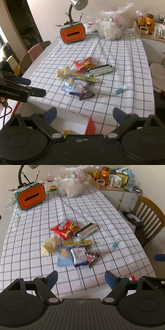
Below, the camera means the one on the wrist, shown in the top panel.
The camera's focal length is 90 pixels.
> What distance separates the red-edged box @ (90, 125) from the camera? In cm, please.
21 centimetres
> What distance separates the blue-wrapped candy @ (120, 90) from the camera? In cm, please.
35 centimetres
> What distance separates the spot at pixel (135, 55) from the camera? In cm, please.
48 centimetres
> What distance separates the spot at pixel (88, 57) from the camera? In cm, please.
49 centimetres
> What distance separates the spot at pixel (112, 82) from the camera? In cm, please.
39 centimetres
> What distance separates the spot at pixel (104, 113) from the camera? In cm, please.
31 centimetres
